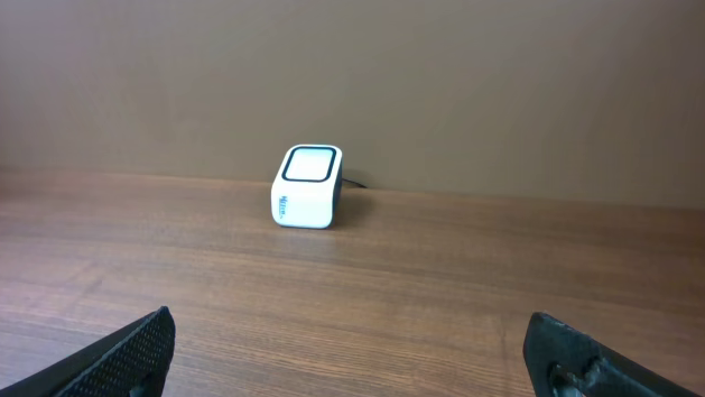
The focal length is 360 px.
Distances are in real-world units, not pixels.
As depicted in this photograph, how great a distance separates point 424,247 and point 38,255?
0.51m

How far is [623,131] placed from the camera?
0.53 metres

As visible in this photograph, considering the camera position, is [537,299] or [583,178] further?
[583,178]

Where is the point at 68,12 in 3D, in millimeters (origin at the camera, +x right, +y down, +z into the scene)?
(-487, -318, 613)

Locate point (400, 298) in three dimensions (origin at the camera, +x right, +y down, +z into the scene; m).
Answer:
(0.051, 0.105, 0.383)

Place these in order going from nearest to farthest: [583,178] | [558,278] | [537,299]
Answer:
[537,299] < [558,278] < [583,178]

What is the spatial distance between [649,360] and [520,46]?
0.40 metres

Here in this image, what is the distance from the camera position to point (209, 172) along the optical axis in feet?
2.29

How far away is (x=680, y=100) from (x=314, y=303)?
1.830 feet

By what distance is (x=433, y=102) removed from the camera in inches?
22.09

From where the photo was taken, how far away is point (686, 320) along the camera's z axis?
348 millimetres

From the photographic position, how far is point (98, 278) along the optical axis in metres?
0.42

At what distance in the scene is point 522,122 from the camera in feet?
1.80

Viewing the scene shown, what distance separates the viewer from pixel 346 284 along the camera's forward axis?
1.337ft

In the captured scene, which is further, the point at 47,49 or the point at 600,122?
the point at 47,49

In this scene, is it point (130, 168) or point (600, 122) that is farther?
point (130, 168)

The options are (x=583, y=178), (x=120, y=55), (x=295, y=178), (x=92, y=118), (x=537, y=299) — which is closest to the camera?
(x=537, y=299)

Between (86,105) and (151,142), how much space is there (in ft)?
0.47

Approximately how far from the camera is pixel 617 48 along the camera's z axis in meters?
0.48

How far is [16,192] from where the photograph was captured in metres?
0.66

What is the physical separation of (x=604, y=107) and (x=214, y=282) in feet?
1.89

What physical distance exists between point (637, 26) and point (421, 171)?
34.1 centimetres

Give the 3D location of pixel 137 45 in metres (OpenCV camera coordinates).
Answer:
(-0.369, -0.263, 0.615)
